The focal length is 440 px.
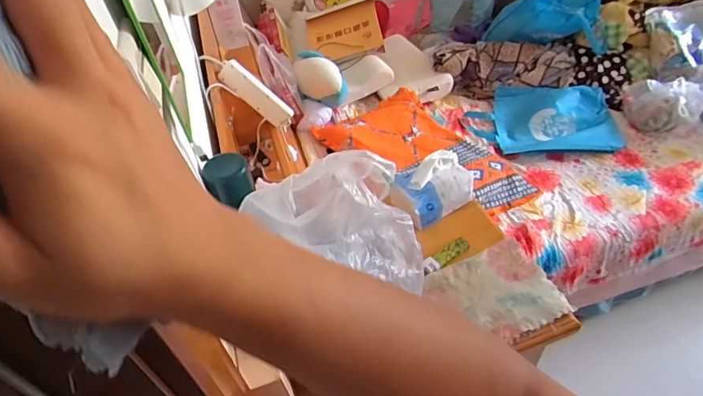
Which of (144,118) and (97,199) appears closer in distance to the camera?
(97,199)

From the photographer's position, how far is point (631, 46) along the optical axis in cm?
174.2

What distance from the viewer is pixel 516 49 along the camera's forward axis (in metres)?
1.798

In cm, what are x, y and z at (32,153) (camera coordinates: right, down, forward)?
(-9.8, -1.4, 13.4)

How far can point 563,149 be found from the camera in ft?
5.030

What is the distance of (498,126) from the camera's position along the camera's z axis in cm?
165.9

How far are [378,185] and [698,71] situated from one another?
1.604 m

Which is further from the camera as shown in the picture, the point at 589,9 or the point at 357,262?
the point at 589,9

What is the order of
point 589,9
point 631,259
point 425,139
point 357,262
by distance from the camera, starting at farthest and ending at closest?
point 589,9, point 425,139, point 631,259, point 357,262

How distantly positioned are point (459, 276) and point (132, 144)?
60.8 centimetres

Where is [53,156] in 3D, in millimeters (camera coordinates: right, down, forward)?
(-94, -13, 138)

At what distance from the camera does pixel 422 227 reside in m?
0.775

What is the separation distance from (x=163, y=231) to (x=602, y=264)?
1.403m

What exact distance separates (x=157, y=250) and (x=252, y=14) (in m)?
2.263

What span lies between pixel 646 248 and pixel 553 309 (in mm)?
875

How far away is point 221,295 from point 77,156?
77 millimetres

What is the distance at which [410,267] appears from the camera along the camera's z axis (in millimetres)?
601

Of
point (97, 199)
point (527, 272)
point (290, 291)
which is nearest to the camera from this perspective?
point (97, 199)

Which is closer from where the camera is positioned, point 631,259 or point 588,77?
point 631,259

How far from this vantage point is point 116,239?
15.4 centimetres

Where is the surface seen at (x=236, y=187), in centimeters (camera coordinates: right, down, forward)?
(-17.0, -1.6, 65.0)

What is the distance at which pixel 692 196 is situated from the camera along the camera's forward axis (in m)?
1.344

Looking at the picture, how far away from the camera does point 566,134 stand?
5.141 feet
